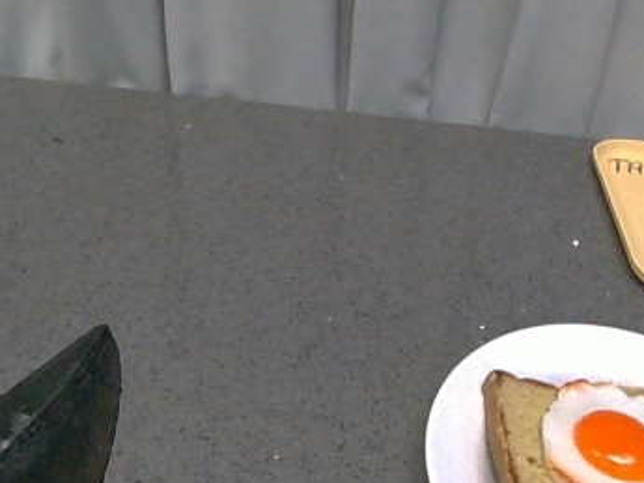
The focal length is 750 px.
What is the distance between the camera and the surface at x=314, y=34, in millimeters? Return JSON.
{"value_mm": 703}
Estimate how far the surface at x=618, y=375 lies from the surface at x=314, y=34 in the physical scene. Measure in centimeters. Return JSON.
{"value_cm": 42.5}
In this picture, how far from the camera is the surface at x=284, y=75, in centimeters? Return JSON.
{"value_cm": 73.5}
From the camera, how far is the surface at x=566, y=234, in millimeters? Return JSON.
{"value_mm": 587}
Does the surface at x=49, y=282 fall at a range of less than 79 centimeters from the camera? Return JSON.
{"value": true}
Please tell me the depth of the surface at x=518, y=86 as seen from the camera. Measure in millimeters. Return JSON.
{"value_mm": 696}
